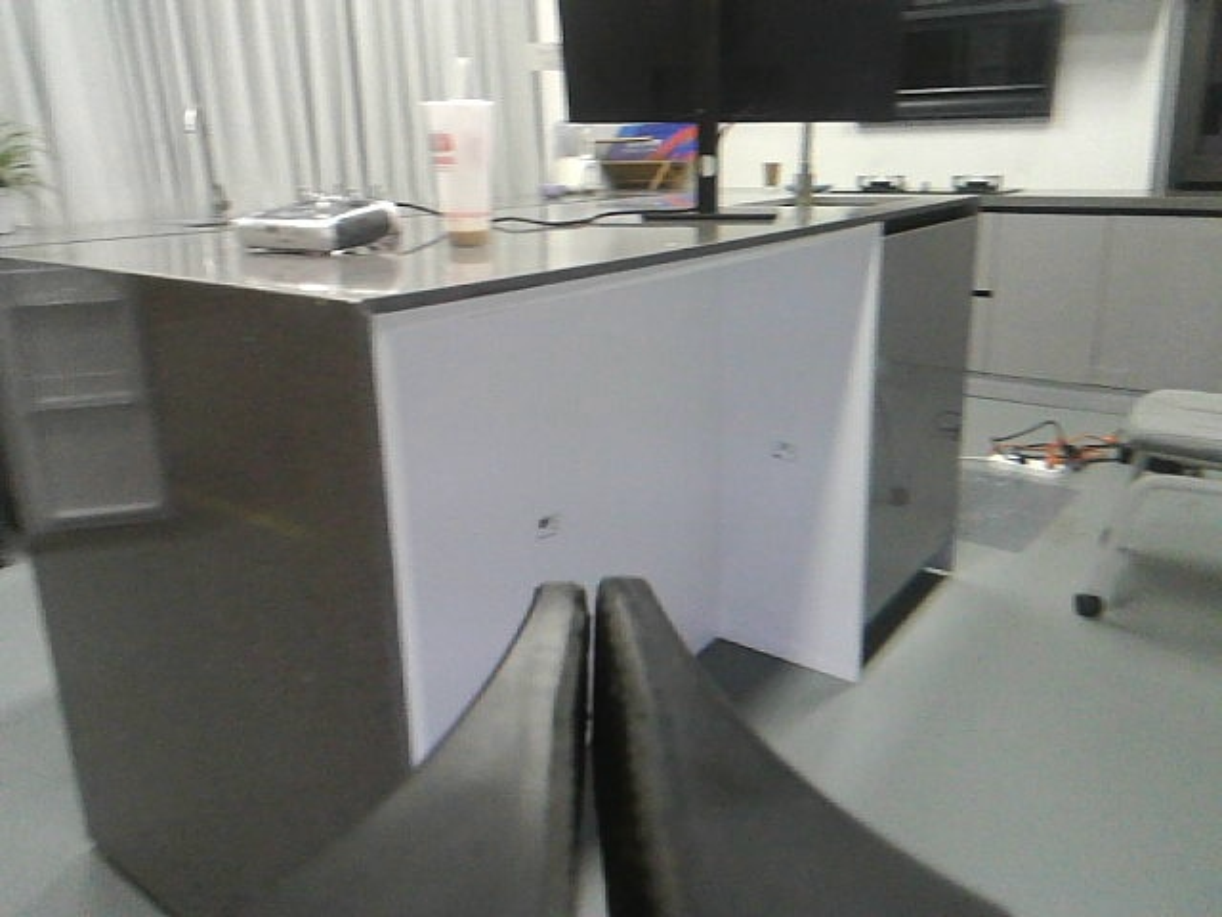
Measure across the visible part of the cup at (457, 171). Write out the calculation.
True size ~ 7.3 cm
Edges: (436, 171), (491, 171)
Size in the image = 491 - 436 = 55 px
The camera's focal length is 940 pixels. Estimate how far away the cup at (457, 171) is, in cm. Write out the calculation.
Distance = focal length * true size / size in the image = 940 * 7.3 / 55 = 124.8 cm
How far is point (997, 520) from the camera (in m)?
2.701
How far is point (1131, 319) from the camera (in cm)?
370.3
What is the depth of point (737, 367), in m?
1.911
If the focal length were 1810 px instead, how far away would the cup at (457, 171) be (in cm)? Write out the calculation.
Distance = focal length * true size / size in the image = 1810 * 7.3 / 55 = 240.2 cm
